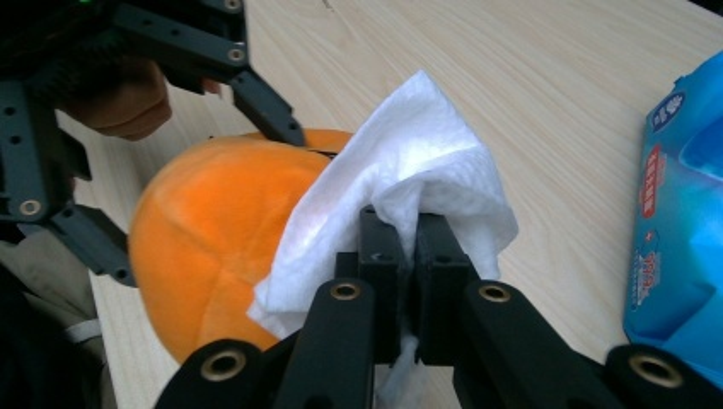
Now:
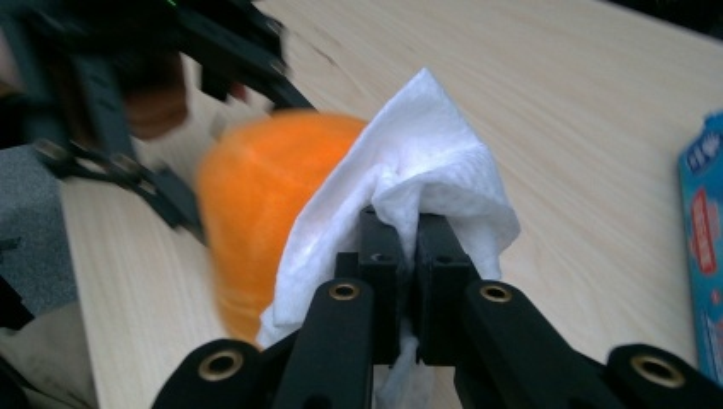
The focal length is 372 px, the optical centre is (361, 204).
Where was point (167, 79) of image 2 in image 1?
moved
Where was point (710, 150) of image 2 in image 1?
[672, 110]
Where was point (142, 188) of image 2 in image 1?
moved
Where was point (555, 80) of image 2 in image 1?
[544, 38]
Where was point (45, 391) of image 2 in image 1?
[44, 296]
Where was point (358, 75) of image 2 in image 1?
[353, 20]
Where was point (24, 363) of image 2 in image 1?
[24, 272]
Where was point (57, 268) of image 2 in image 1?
hidden
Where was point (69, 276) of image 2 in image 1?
hidden
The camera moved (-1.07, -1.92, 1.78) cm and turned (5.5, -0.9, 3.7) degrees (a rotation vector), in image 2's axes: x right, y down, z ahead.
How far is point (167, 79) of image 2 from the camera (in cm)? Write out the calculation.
In image 1: it moved, so can't triangulate
Depth ~ 18.7 cm
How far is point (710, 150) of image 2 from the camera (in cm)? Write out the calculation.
In image 1: (672, 110)
Lens distortion: small
Without the rotation = (672, 110) rotated by (-5.5, 0.9, -3.7) degrees = (670, 127)
Disparity in x = 670 - 710 = -40 px
Pixels from centre = 670 - 361 = 309 px
Depth = (focal length * move right - pixels from centre * move ahead) / disparity = (372 * (-1.07) - 309 * 1.78) / (-40) = (-398.04 - 550.02) / (-40) = -948.06 / (-40) = 23.7 cm
